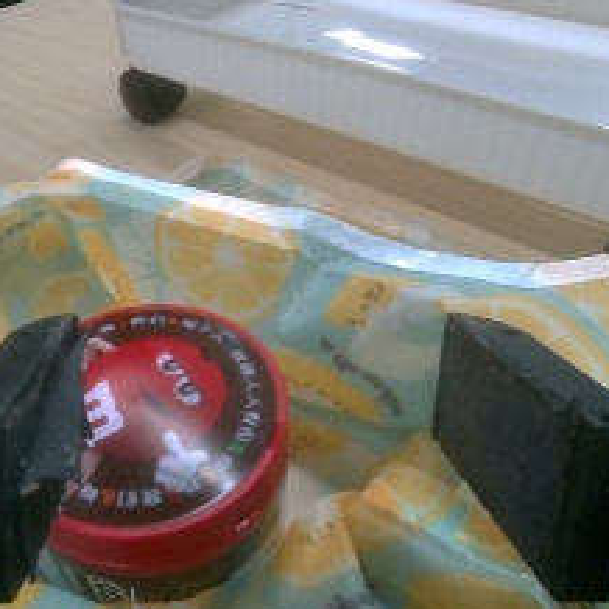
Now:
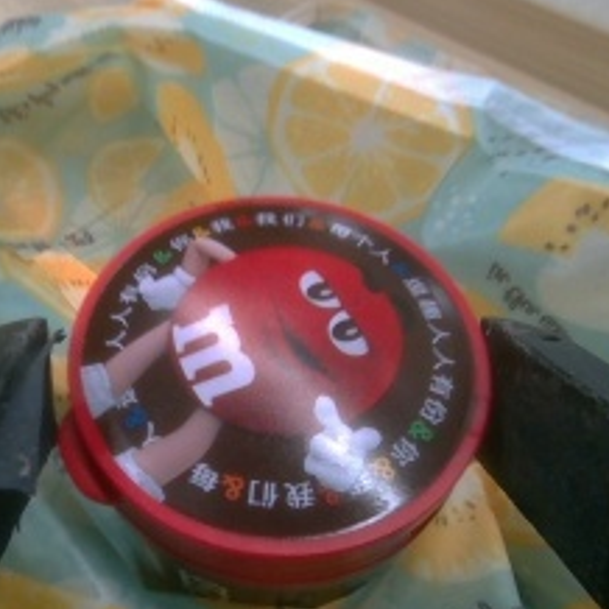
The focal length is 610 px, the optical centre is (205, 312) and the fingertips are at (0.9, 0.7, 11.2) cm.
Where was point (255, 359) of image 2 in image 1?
[124, 413]
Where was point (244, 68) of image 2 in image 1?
[132, 216]
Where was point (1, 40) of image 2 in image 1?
out of view
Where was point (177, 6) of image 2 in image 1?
[81, 177]
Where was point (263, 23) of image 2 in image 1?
[145, 183]
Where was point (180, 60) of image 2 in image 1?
[88, 213]
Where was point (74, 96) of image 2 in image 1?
[16, 244]
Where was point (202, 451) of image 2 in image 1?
[87, 476]
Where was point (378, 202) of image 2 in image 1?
[247, 302]
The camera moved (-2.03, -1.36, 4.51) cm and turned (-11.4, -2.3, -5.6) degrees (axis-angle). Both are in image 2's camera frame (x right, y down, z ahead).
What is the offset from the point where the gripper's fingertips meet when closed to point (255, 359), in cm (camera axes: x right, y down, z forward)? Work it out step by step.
Match in image 1: (124, 413)
Lens distortion: small
Corrected for the turn = (124, 413) rotated by (11.4, 2.3, 5.6) degrees = (146, 284)
Disparity in x = 146 - 255 = -109 px
Pixels from centre = 146 - 205 = -59 px
Depth = (focal length * move right - pixels from centre * move ahead) / disparity = (610 * (-2.03) - (-59) * 4.51) / (-109) = (-1238.3 - (-266.09)) / (-109) = -972.21 / (-109) = 8.9 cm
Right of the camera = (x - centre x) * depth / focal length = (255 - 205) * 8.9 / 610 = 0.7 cm
Down from the camera = (y - centre y) * depth / focal length = (359 - 312) * 8.9 / 610 = 0.7 cm
Offset = (right, down, depth) - fingertips = (0.7, 0.7, 8.9) - (0.9, 0.7, 11.2) = (-0.2, 0.0, -2.3) cm
If I closed now, would that point be between the fingertips? yes
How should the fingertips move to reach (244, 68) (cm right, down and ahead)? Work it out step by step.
Match in image 1: (132, 216)
Lens distortion: small
Corrected for the turn = (132, 216) rotated by (11.4, 2.3, 5.6) degrees = (170, 81)
Disparity in x = 170 - 244 = -74 px
Pixels from centre = 170 - 205 = -35 px
Depth = (focal length * move right - pixels from centre * move ahead) / disparity = (610 * (-2.03) - (-35) * 4.51) / (-74) = (-1238.3 - (-157.85)) / (-74) = -1080.45 / (-74) = 14.6 cm
Right of the camera = (x - centre x) * depth / focal length = (244 - 205) * 14.6 / 610 = 0.9 cm
Down from the camera = (y - centre y) * depth / focal length = (68 - 312) * 14.6 / 610 = -5.8 cm
Offset = (right, down, depth) - fingertips = (0.9, -5.8, 14.6) - (0.9, 0.7, 11.2) = (0.0, -6.5, 3.4) cm
If I closed now, would that point be between the fingertips? no
